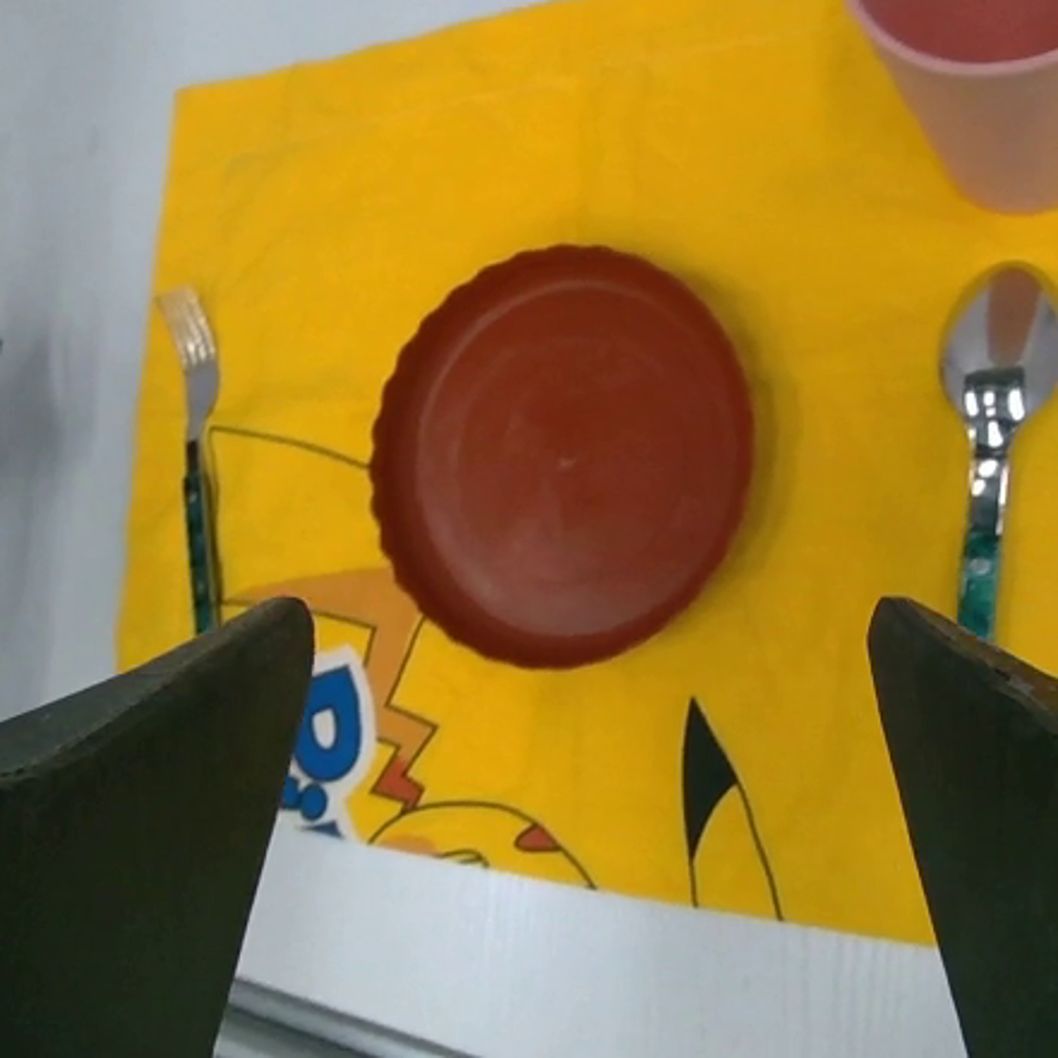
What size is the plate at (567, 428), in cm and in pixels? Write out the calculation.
Real span ≈ 17.5 cm
Opposite edges: (562, 248), (562, 665)
Apparent span = 665 - 248 = 417 px
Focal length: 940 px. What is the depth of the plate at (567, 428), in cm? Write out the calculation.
Depth = focal length * real span / apparent span = 940 * 17.5 / 417 = 39.4 cm
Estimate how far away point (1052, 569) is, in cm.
31.5
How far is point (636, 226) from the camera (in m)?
0.398
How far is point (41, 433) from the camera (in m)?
0.559
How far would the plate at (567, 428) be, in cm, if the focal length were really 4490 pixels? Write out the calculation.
Depth = focal length * real span / apparent span = 4490 * 17.5 / 417 = 188.4 cm
